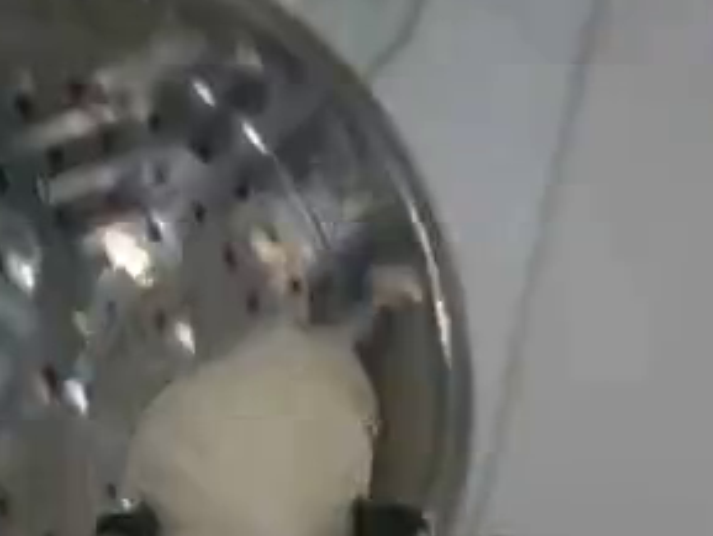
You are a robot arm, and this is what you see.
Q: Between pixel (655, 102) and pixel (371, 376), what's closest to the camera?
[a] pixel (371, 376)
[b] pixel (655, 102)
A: [a]
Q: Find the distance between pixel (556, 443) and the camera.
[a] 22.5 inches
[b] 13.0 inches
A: [a]
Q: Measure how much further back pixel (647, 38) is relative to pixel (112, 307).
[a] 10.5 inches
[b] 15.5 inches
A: [b]
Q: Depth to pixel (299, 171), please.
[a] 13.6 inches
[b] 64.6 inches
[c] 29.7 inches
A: [a]
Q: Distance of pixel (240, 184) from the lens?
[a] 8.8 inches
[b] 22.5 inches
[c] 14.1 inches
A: [c]
